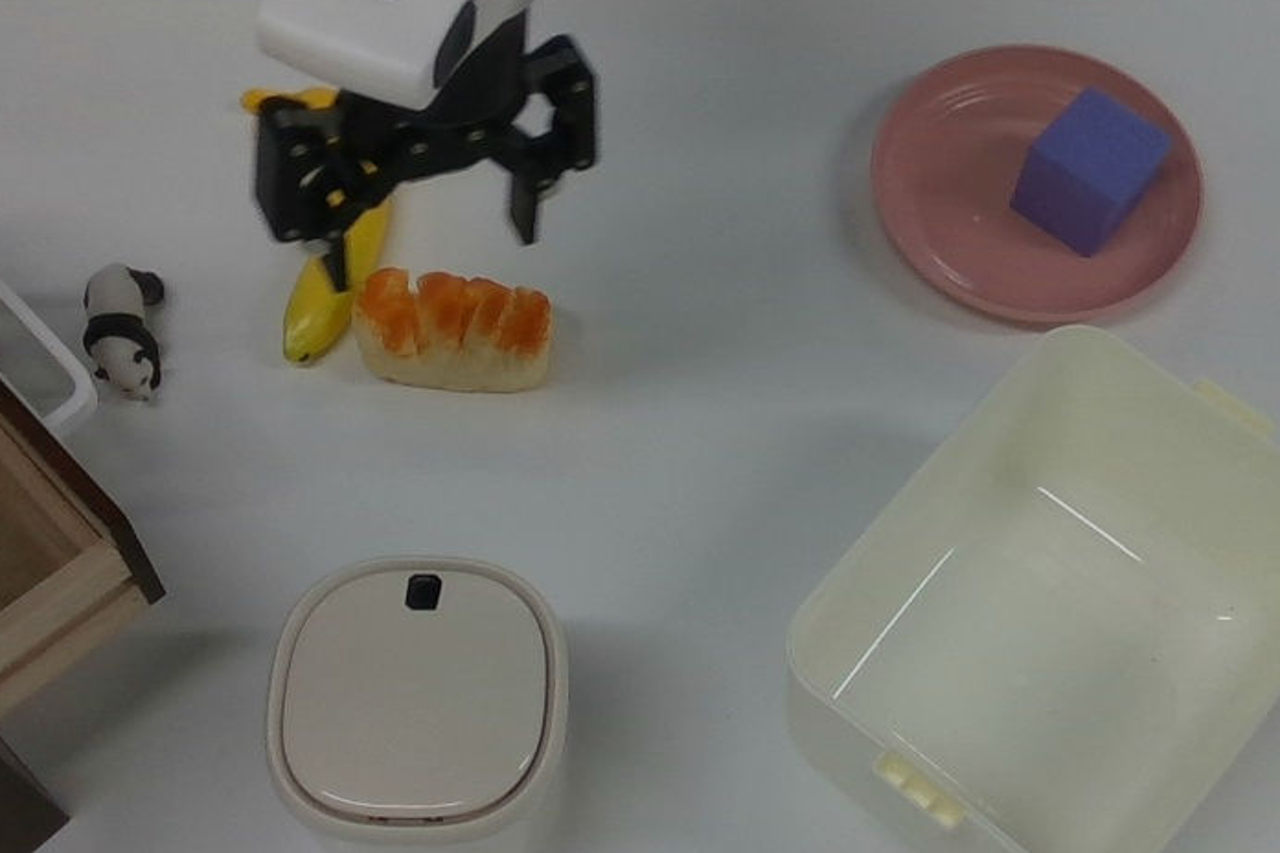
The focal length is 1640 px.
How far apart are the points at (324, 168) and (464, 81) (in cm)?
9.9
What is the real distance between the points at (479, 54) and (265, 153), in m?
0.109
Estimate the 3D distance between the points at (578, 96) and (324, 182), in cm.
11.5
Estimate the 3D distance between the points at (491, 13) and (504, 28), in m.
0.031
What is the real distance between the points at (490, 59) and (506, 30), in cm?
1.3
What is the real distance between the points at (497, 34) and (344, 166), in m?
0.110
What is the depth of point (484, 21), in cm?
58.6
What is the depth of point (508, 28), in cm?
62.1
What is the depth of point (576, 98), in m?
0.702
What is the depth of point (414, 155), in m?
0.674
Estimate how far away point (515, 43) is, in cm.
63.4
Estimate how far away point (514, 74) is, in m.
0.647
